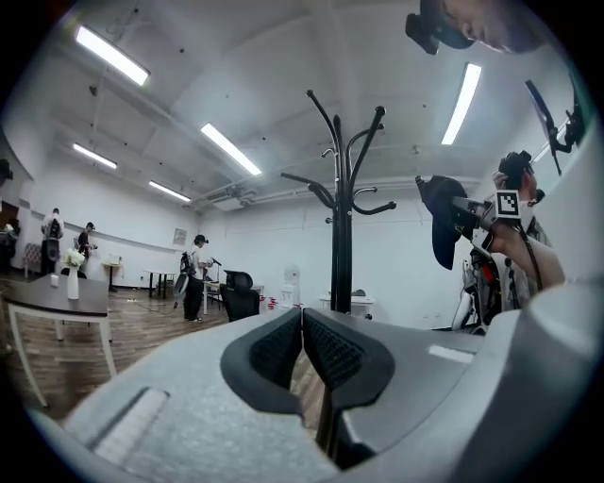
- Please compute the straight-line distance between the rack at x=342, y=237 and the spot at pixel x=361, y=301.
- approximately 2.07 meters
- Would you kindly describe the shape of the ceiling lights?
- They are long, narrow rectangular strips.
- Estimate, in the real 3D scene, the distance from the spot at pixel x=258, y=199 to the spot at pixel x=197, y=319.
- approximately 3.00 meters
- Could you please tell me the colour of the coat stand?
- Black
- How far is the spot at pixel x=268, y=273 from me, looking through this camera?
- approximately 3.27 meters
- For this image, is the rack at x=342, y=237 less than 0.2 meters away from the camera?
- no
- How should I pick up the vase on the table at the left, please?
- Grip its body gently and keep it upright.
